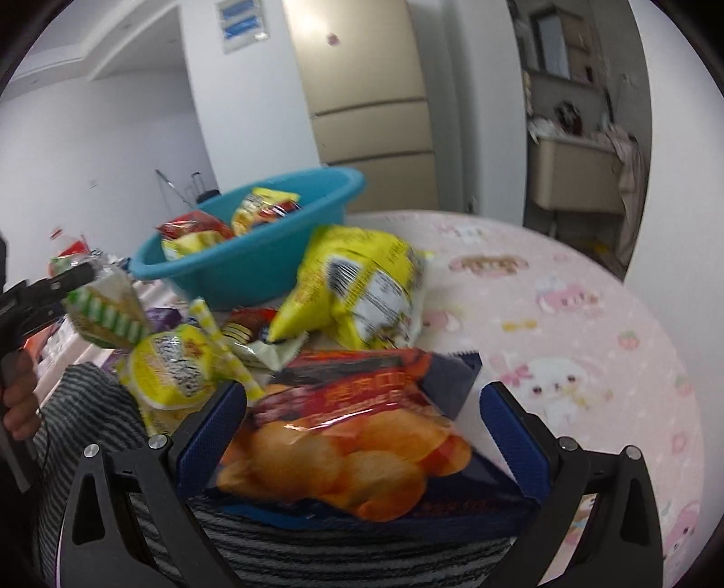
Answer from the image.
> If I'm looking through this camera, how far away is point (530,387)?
About 16.7 cm.
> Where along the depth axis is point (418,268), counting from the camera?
About 23.7 cm.
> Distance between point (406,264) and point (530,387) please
About 13.4 cm.
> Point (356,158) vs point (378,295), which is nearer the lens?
Point (378,295).
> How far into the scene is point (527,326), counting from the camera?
About 21.4 cm.
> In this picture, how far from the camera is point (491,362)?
About 19.3 cm.
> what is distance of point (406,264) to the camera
About 21.2 cm.
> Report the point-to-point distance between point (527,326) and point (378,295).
About 14.0 cm.
